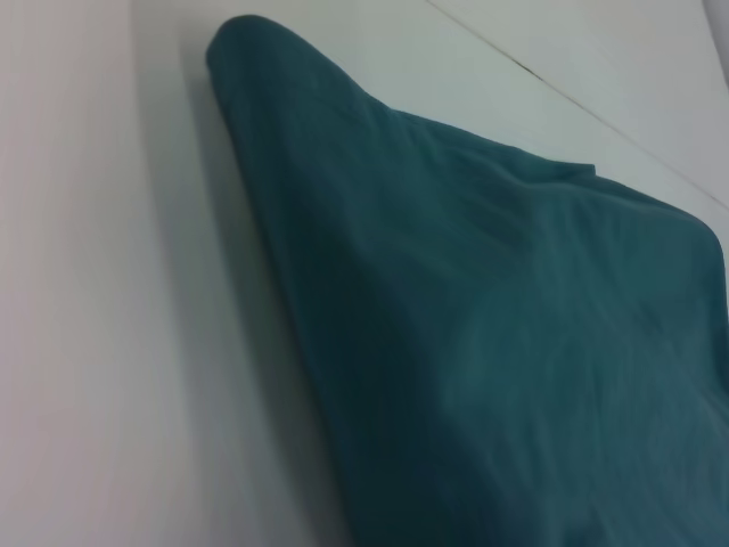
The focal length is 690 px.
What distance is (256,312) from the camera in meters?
0.205

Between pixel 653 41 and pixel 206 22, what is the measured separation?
505 mm

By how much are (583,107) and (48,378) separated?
384 mm

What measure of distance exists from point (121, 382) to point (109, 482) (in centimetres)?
2.3

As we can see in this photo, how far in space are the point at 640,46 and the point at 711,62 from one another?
0.233 m

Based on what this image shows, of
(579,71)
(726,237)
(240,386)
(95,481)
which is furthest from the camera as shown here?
(726,237)

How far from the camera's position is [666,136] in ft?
1.814

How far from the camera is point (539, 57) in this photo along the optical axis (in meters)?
0.419

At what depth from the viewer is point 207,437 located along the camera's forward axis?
181 millimetres

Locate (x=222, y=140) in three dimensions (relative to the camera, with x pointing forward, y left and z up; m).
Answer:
(0.217, 0.042, 0.043)

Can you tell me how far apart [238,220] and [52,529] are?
0.099m

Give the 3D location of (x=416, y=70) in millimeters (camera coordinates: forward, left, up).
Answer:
(314, -27, 94)

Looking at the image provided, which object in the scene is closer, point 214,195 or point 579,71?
point 214,195

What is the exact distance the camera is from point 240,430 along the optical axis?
0.189 metres

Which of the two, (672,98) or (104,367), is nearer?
(104,367)

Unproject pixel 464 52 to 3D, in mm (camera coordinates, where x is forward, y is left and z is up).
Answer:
(351, -54, 114)

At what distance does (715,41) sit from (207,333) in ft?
2.610

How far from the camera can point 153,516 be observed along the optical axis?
0.540ft

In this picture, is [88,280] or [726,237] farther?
[726,237]

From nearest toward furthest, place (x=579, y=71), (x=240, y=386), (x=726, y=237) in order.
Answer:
1. (x=240, y=386)
2. (x=579, y=71)
3. (x=726, y=237)

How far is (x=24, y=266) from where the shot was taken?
0.162 metres

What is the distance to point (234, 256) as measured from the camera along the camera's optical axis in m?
0.206

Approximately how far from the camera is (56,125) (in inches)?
7.03
